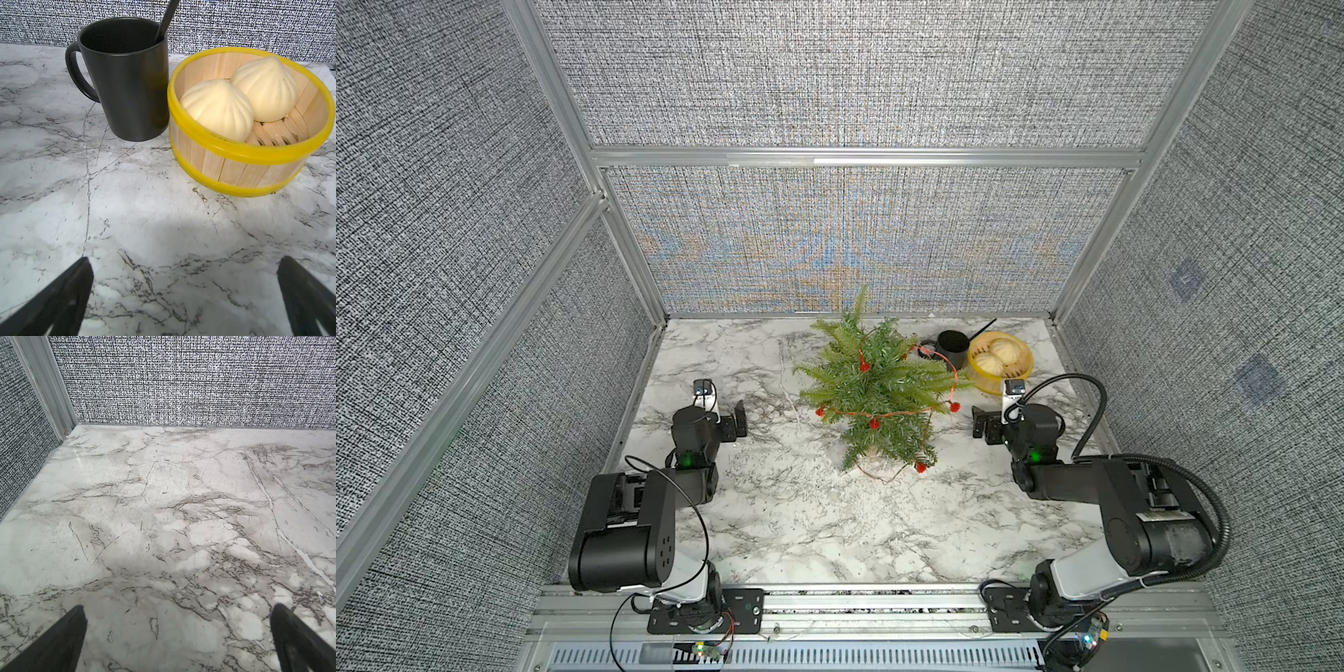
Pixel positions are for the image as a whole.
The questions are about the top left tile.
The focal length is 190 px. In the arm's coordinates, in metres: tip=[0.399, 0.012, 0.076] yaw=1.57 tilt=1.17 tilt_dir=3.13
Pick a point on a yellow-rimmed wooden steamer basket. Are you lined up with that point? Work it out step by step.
Yellow-rimmed wooden steamer basket: at (243, 151)
Spot straight below the gripper: (184, 291)
Gap right in the image ≈ 0.043 m
Gap up in the image ≈ 0.078 m
Image right, in the arm's axes = (cos(yaw), sin(yaw)) = (cos(1.57), sin(1.57)) = (0.001, 1.000)
Image up, in the arm's axes = (-sin(yaw), cos(yaw)) = (-1.000, 0.001)
Move = gap right × image right + gap up × image up = 0.043 × (0.001, 1.000) + 0.078 × (-1.000, 0.001) = (-0.078, 0.043) m
New position = tip + move = (0.399, 0.012) + (-0.078, 0.043) = (0.321, 0.055) m
Distance to move = √((-0.078)² + 0.043²) = 0.089 m
Lined up (within 0.02 m)? 0.089 ≥ 0.02, so no
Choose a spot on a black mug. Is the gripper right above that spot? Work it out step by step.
Black mug: at (127, 81)
Spot straight below the gripper: (184, 291)
Gap right in the image ≈ -0.056 m
Gap up in the image ≈ 0.139 m
Image right, in the arm's axes = (cos(yaw), sin(yaw)) = (cos(1.57), sin(1.57)) = (0.001, 1.000)
Image up, in the arm's axes = (-sin(yaw), cos(yaw)) = (-1.000, 0.001)
Move = gap right × image right + gap up × image up = -0.056 × (0.001, 1.000) + 0.139 × (-1.000, 0.001) = (-0.139, -0.056) m
New position = tip + move = (0.399, 0.012) + (-0.139, -0.056) = (0.260, -0.044) m
Distance to move = √((-0.139)² + (-0.056)²) = 0.150 m
Lined up (within 0.02 m)? 0.150 ≥ 0.02, so no
